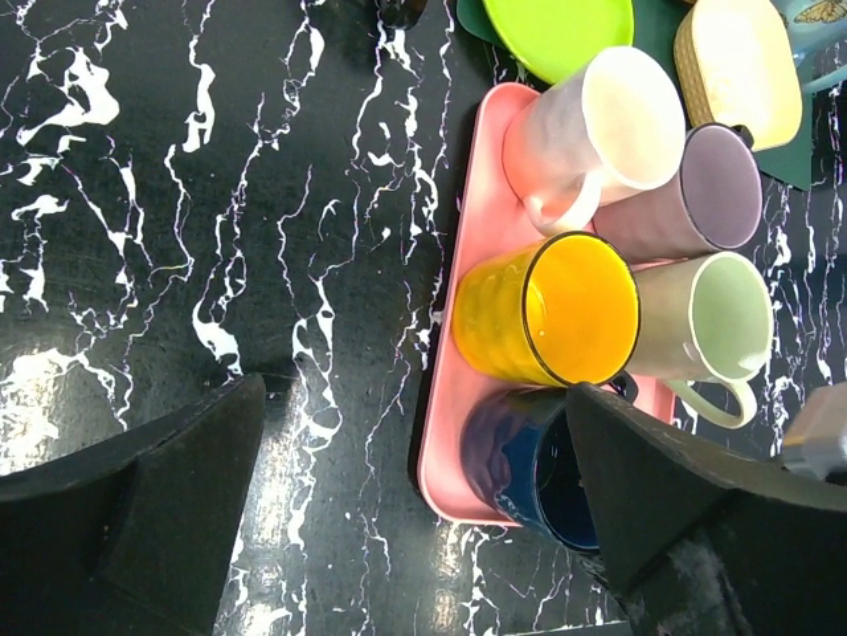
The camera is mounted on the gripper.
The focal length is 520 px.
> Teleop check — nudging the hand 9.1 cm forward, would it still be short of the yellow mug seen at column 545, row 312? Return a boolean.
True
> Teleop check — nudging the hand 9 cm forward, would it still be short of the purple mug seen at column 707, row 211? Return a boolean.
True
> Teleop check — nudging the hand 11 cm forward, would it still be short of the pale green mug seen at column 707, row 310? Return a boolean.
True
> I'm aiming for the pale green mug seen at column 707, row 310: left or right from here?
right
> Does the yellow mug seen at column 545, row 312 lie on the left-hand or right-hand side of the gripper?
right
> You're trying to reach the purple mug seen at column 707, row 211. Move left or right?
right
